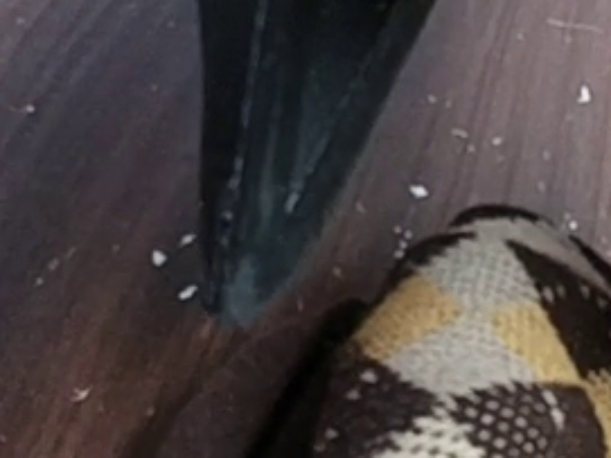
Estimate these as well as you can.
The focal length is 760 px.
How far is the point at x=600, y=82 from me, looking through this camera?
That's 19.8 centimeters.
How far is the point at x=600, y=82 located from the point at x=314, y=326?
Close to 11.5 centimeters.
Need depth of the point at x=488, y=21 from the camera.
I'd estimate 21.0 centimeters.
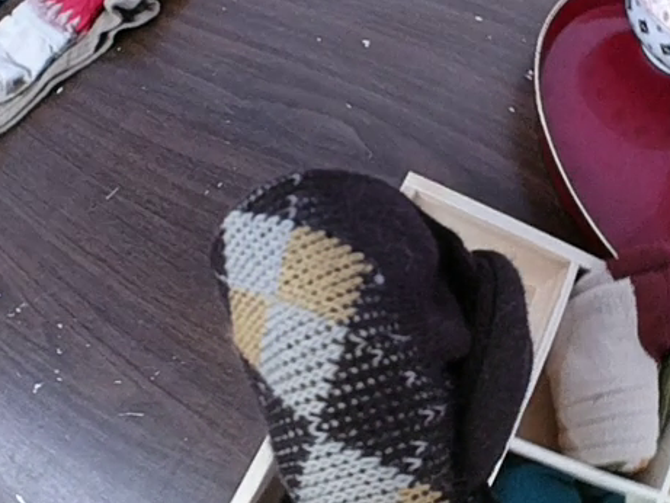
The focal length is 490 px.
How far is the point at x=297, y=358 from me, looking through this camera?
That's 7.5 centimeters.
How far is the point at x=3, y=343 located from the point at x=297, y=358?
Close to 26.9 centimeters.
Need depth of the point at x=77, y=138 from the camera.
I'd estimate 29.7 centimeters.
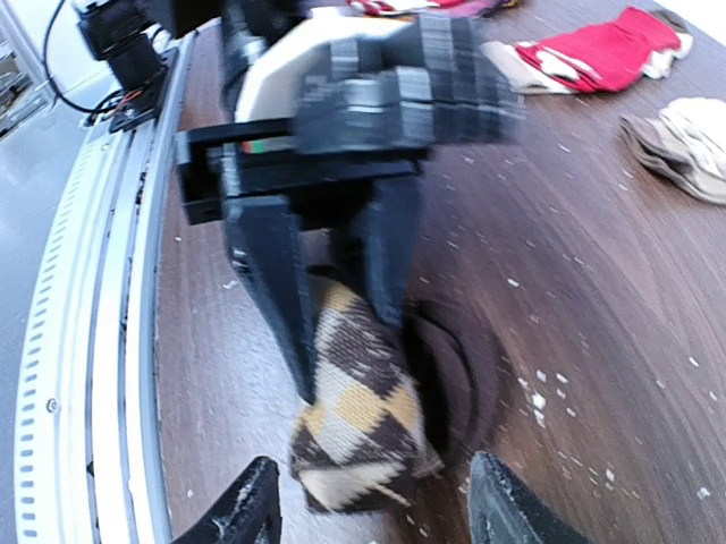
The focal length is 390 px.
How far is the point at x=528, y=238 from me, looking through this camera?
That's 19.8 centimeters.
How far is the point at x=145, y=73 located from the point at x=513, y=521?
Close to 50.8 centimeters.
Need depth of the point at x=146, y=257 from the camera.
I'd estimate 23.8 centimeters.
